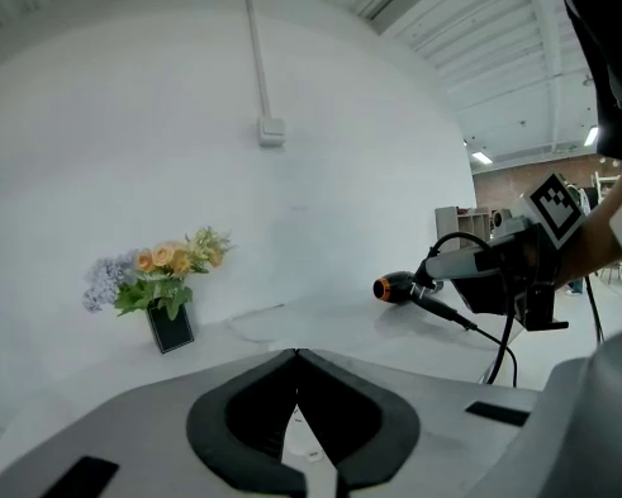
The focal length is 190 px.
Prompt: Could you figure out which of the spot at pixel (x=452, y=274) and the spot at pixel (x=279, y=141) is farther away? Return JSON.
Response: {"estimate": "spot at pixel (x=279, y=141)"}

Prompt: What is the distance between the spot at pixel (x=279, y=141) and the spot at pixel (x=378, y=355), measured point to point (inches)? Return JSON.
Response: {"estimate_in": 26.5}

Prompt: Note to self: check how much farther the spot at pixel (x=408, y=236) is from the camera than the spot at pixel (x=365, y=316). Report lengths in inches. Return JSON.
Response: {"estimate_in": 18.5}

Prompt: How far is the spot at pixel (x=378, y=355) from me, looking through this camera (inches)? Return JSON.
Response: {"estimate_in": 12.9}

Prompt: From this vantage point, how far off is the spot at pixel (x=184, y=288) (inches)? Return JSON.
Response: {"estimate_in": 13.9}

Prompt: Give the depth of the spot at pixel (x=381, y=224) relative to the camera. Report lengths in inches. Return JSON.
Response: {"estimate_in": 34.1}

